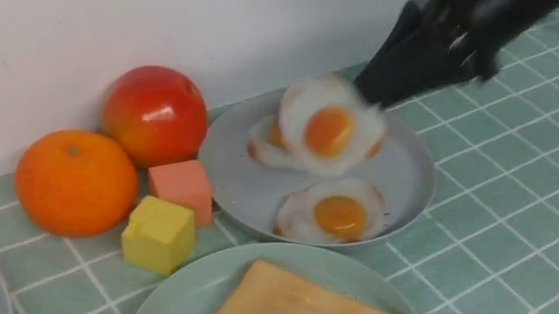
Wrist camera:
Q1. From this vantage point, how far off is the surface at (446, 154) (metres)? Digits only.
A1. 0.684

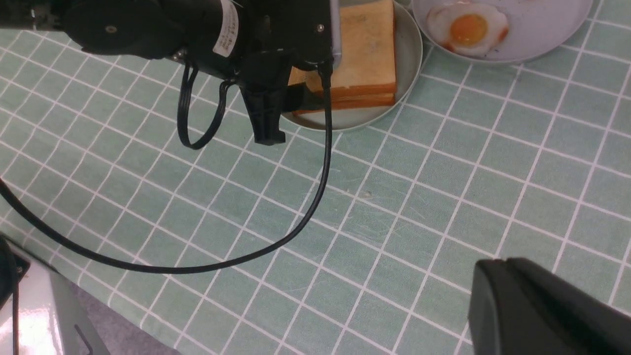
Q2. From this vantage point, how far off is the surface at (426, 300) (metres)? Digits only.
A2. 0.420

